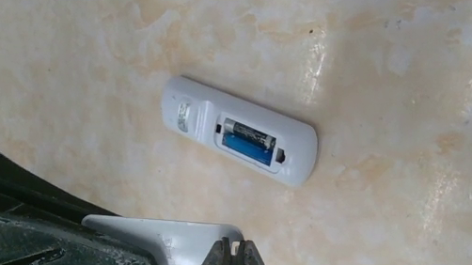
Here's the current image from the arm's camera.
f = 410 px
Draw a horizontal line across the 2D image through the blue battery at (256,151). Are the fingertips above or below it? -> Below.
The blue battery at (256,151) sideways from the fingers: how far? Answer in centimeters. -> Right by 1.1 centimeters.
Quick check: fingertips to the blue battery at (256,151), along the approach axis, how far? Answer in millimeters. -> About 128 millimeters.
